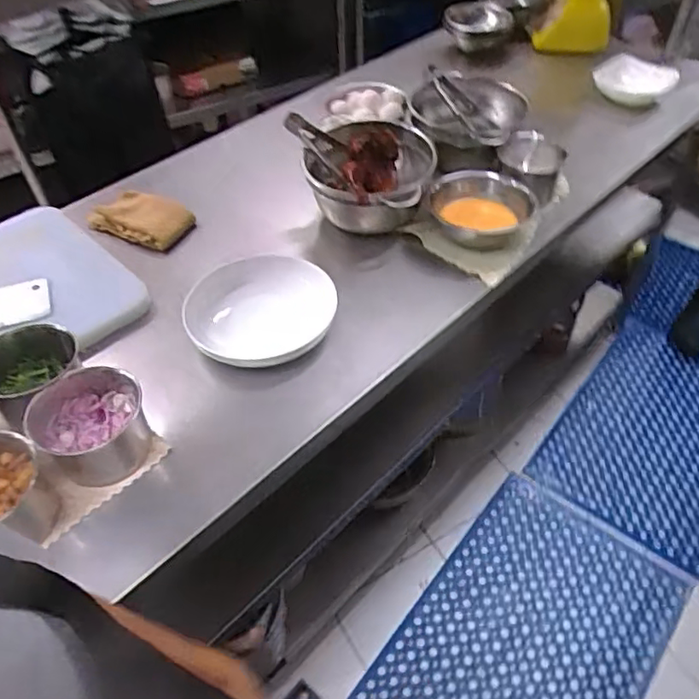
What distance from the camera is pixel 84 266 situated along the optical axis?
987mm

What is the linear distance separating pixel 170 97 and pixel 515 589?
6.360 feet

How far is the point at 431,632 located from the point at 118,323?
106.1cm

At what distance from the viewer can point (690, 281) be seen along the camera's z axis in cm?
233.3

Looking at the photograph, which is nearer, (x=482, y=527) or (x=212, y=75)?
(x=482, y=527)

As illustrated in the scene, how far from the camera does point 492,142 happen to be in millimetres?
1074

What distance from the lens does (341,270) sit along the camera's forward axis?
1070mm

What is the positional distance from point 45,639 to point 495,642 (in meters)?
1.425

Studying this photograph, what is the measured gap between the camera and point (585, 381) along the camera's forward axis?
1.969m

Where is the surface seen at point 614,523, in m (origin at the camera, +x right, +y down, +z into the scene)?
(0.728, 0.479, 1.667)

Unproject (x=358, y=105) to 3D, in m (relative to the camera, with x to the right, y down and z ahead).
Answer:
(0.016, -0.462, 1.149)

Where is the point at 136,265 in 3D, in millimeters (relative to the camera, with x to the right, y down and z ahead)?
(-357, -142, 1023)

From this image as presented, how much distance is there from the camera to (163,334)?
3.004 feet

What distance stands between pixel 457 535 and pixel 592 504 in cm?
40.4

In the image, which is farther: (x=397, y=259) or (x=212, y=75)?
(x=212, y=75)

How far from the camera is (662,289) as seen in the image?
7.491 feet

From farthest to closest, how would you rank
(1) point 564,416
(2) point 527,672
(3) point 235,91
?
(3) point 235,91
(1) point 564,416
(2) point 527,672

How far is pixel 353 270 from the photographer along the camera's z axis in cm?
106.8

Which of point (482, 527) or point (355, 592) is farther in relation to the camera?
point (482, 527)

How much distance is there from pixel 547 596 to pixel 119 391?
124.2cm

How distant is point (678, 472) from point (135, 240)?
163.6 centimetres

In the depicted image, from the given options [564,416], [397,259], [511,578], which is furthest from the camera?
[564,416]

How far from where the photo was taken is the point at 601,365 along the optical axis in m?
2.017
